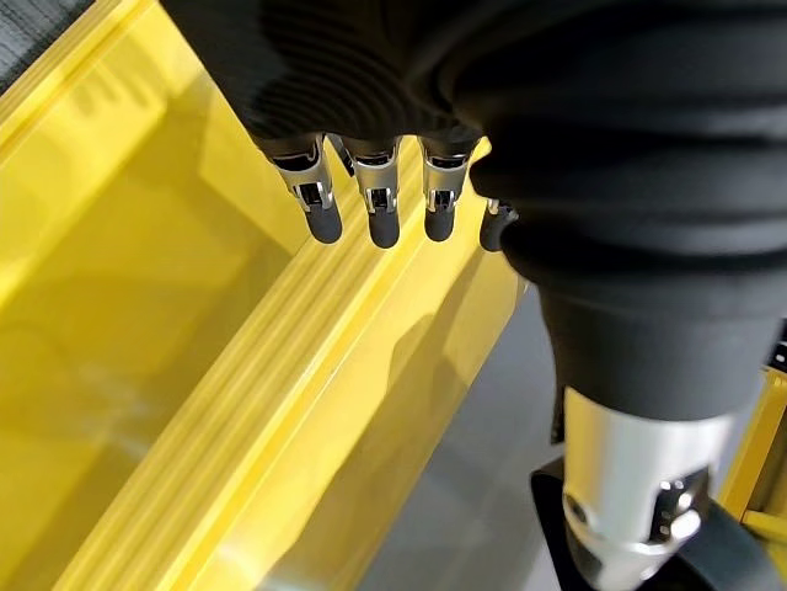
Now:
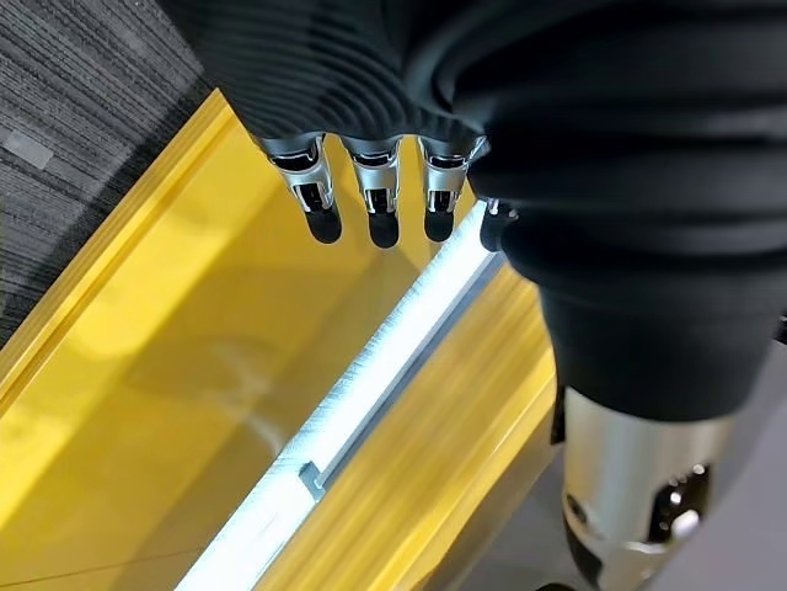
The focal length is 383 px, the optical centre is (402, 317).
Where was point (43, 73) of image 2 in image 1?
out of view
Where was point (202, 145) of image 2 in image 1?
[16, 124]
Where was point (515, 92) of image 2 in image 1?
on the gripper
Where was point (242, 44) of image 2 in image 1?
on the gripper
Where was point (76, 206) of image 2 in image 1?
out of view
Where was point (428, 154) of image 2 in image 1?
on the gripper
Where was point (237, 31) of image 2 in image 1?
on the gripper
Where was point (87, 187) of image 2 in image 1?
out of view
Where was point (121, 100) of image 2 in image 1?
out of view
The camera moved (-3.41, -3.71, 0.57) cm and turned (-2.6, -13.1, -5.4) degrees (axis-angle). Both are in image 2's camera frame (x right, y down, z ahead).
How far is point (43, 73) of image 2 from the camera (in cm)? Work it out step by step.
In image 1: out of view, so can't triangulate
Depth by eye ≈ 39.7 cm
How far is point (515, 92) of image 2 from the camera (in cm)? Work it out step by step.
In image 1: it moves with the camera, so can't triangulate
Depth by eye ≈ 5.1 cm
